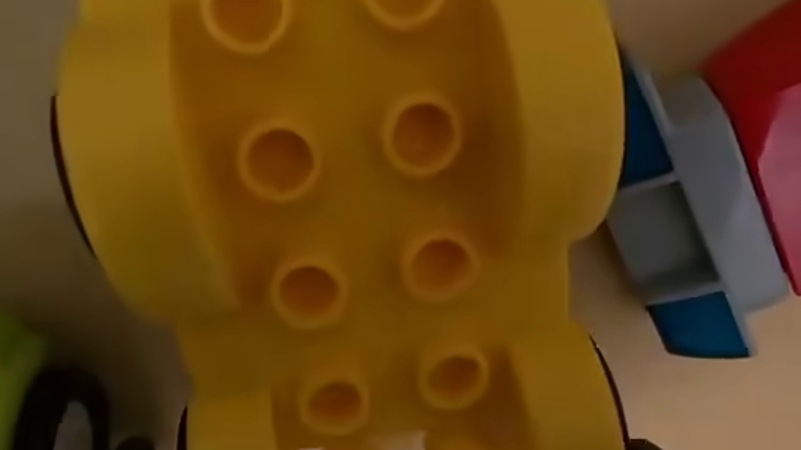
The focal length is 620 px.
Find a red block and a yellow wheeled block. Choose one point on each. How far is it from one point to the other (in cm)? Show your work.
Red block: pixel (795, 81), depth ≈ 7.6 cm
Yellow wheeled block: pixel (340, 125), depth ≈ 6.9 cm
Difference in the image plane ≈ 5.6 cm
Depth difference = 7.6 - 6.9 = 0.7 cm
Straight-line distance = √(difference in the image plane² + depth difference²) = √(5.6² + 0.7²) = 5.6 cm
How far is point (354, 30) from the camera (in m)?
0.07
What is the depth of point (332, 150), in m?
0.07
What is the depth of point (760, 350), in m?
0.11
